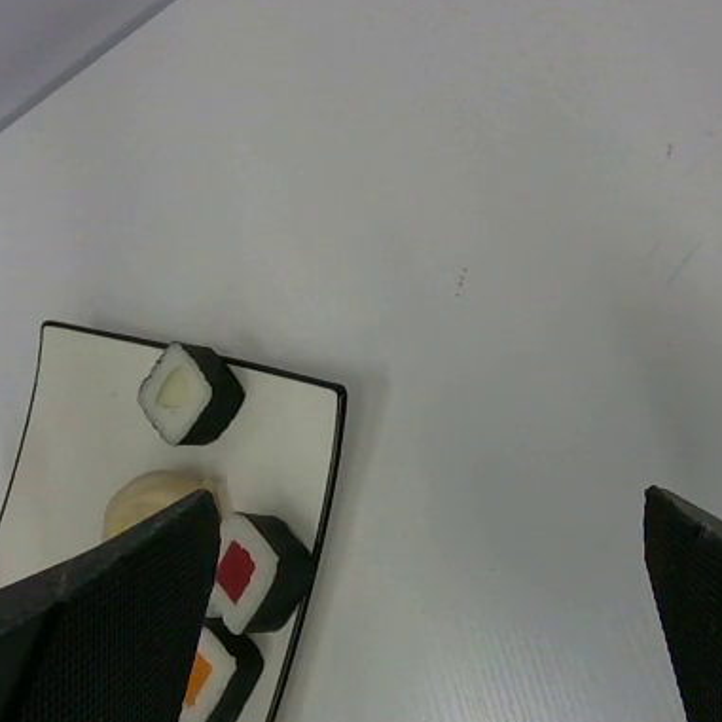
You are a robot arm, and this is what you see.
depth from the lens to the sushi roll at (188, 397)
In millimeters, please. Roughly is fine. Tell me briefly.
Around 355 millimetres.
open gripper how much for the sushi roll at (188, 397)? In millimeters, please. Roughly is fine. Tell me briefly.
Something like 46 millimetres.
